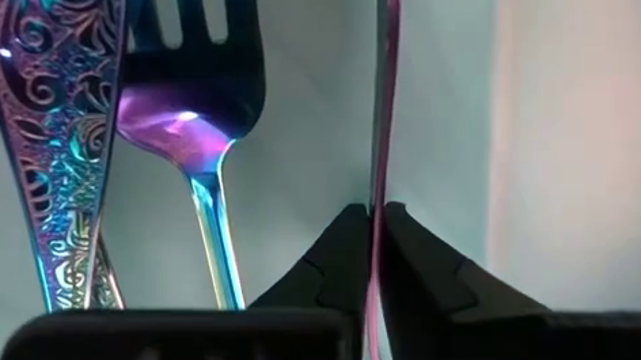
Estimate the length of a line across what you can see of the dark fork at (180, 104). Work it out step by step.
True span ≈ 2.9 cm
Edges: (120, 106), (263, 102)
Span in the image = √((263 - 120)² + (106 - 102)²) = 143 px
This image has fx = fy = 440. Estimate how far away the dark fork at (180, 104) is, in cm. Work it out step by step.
Depth = focal length × true span / span in the image = 440 × 2.9 / 143 = 8.9 cm
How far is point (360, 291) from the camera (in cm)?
6.4
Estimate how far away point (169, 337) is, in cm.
3.4
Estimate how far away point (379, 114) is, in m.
0.10
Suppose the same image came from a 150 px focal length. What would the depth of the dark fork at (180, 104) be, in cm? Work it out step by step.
Depth = focal length × true span / span in the image = 150 × 2.9 / 143 = 3.0 cm
